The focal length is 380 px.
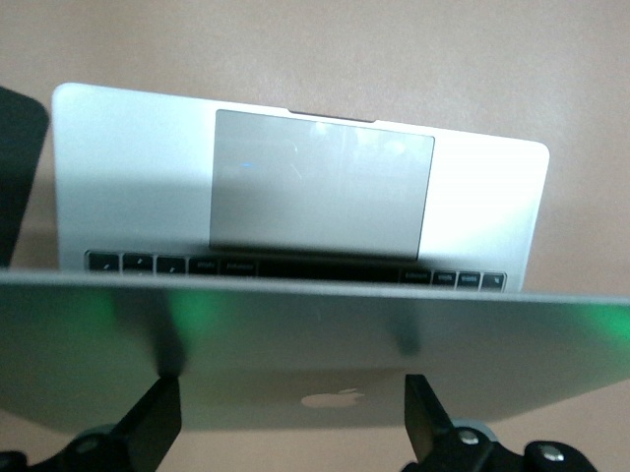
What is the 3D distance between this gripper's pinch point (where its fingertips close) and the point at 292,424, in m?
0.11

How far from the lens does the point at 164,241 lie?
226 millimetres

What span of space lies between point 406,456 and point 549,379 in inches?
5.81

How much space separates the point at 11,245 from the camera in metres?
0.22

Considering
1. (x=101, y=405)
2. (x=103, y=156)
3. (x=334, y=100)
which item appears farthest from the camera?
(x=334, y=100)

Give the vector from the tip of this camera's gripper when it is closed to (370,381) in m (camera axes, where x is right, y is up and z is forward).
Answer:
(0.035, -0.004, 0.015)

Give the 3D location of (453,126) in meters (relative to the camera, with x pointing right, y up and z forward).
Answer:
(0.088, 0.074, 0.248)

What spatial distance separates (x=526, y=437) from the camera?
310mm

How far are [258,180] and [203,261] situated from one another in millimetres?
59

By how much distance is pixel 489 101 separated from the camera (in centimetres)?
24.9

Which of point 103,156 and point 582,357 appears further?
point 103,156

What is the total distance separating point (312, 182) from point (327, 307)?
5.28 inches

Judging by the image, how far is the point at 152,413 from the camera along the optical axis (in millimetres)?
125

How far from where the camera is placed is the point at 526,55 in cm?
24.7

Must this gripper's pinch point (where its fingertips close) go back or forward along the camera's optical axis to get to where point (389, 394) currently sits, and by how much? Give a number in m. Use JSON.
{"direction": "forward", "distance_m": 0.039}

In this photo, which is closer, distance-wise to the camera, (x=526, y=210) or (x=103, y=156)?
(x=103, y=156)

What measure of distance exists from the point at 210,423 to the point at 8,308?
16.4 cm

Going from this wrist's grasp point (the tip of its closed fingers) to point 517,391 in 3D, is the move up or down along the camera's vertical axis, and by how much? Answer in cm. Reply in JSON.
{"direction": "down", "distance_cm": 2.2}

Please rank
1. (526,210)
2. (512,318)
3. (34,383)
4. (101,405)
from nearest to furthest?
(512,318) → (34,383) → (101,405) → (526,210)

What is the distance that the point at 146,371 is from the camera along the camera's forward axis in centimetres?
14.6

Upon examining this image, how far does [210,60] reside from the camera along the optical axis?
0.22 meters

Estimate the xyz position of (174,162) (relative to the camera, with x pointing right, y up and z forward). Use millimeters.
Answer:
(-82, 44, 218)

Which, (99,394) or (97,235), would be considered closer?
(99,394)

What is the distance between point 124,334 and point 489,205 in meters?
0.23

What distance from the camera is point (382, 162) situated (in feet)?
0.79

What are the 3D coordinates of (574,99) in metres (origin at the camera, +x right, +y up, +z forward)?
(0.176, 0.096, 0.259)

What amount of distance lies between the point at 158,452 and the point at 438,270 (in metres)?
0.20
